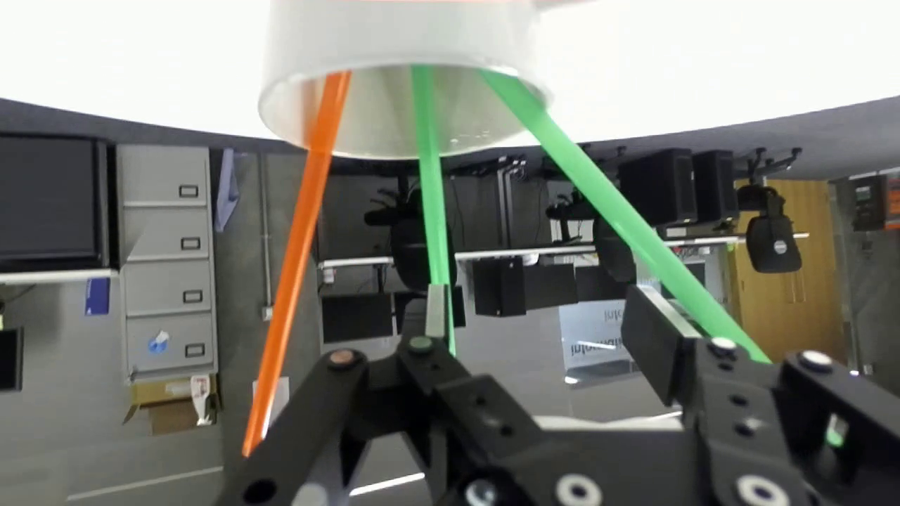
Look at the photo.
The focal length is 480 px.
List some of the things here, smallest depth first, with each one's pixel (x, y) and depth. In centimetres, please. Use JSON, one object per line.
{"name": "gray filing cabinet", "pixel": [169, 330], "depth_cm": 277.4}
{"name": "cardboard box", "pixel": [169, 405], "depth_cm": 295.5}
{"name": "black office chair", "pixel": [405, 220], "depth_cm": 309.4}
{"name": "black monitor", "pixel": [348, 318], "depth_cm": 352.3}
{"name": "black office chair", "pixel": [614, 256], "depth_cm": 359.9}
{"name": "black computer tower", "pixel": [498, 285], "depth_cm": 364.6}
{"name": "black computer tower", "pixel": [659, 185], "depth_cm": 376.3}
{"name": "black computer tower", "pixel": [716, 195], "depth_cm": 384.3}
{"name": "black monitor", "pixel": [549, 285], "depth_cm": 392.9}
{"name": "black office chair", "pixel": [771, 244], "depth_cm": 398.8}
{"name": "wooden cabinet", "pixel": [784, 313], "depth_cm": 518.9}

